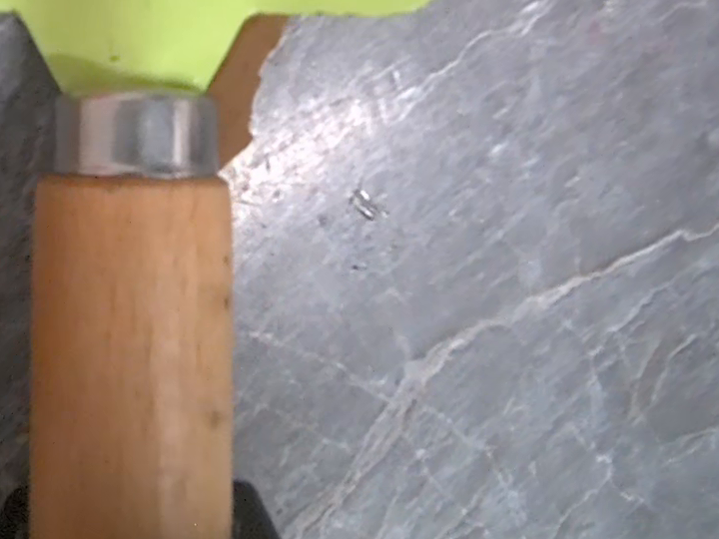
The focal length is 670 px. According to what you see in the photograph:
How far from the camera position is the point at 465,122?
4.12 inches

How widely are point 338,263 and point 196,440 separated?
39mm

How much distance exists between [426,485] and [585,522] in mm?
34

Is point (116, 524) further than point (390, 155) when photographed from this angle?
No

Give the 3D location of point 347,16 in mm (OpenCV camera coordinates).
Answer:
(-2, -31, 90)

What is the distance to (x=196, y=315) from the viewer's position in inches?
2.70

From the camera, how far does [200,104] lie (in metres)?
0.070

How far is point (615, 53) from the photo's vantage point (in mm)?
113

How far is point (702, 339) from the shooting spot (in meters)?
0.142

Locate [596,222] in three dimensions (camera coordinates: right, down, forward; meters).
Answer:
(0.034, -0.008, 0.122)

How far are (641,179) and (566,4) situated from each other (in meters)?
0.031

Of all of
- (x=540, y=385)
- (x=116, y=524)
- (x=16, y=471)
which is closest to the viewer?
(x=116, y=524)

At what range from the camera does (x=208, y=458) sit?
2.83 inches

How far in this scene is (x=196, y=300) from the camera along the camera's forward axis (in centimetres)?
6.8

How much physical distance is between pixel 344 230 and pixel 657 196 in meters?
0.054

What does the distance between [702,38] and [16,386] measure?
0.112 meters

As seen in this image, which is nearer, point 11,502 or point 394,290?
point 11,502

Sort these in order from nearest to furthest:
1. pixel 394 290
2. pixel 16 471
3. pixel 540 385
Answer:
pixel 16 471, pixel 394 290, pixel 540 385

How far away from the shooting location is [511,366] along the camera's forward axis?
124 mm

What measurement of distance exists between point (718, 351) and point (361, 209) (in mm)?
75

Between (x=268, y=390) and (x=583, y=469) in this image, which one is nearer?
(x=268, y=390)

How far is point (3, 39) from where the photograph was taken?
0.069m

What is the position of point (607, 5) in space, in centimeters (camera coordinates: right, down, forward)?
(3.4, -3.6, 11.0)
